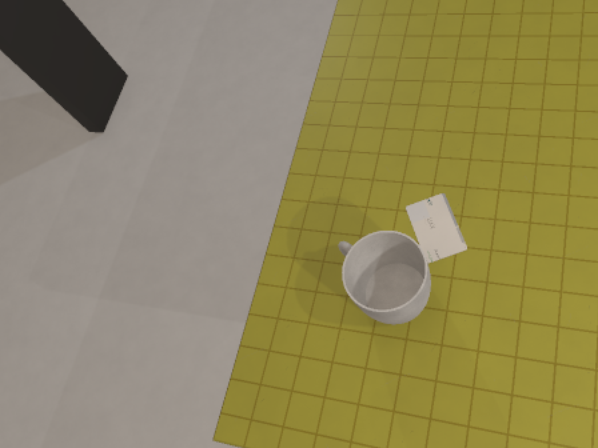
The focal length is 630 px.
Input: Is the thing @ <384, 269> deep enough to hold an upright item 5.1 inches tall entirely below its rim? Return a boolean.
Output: False
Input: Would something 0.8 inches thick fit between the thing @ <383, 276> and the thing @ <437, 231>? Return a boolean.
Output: False
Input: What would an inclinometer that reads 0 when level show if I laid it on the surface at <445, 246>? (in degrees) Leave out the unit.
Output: 0
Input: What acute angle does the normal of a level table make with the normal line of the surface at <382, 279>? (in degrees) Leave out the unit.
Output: 0
